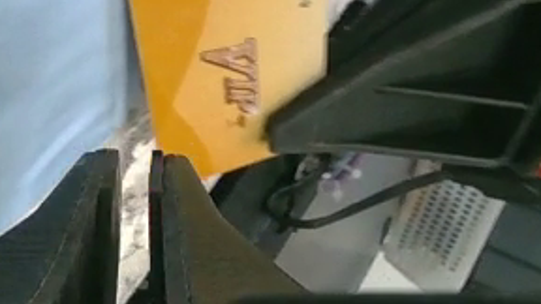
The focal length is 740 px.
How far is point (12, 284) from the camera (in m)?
0.081
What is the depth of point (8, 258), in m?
0.089
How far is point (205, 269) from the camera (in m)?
0.086
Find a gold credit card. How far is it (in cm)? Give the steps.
Location: (228, 2)
Edge pixels: (142, 64), (326, 26)
Size in the image = sqrt((326 - 142)^2 + (64 - 26)^2) = 188 px
Physical size ≈ 5.3 cm
Distance = focal length * physical size / size in the image = 740 * 5.3 / 188 = 20.9 cm
